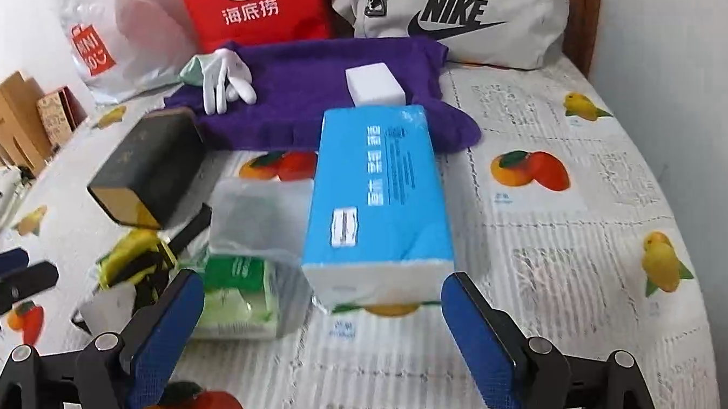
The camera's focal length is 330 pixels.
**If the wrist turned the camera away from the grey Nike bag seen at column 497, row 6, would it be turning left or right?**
left

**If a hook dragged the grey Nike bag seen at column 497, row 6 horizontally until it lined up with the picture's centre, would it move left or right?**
left

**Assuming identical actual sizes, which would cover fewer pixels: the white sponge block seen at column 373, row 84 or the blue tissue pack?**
the white sponge block

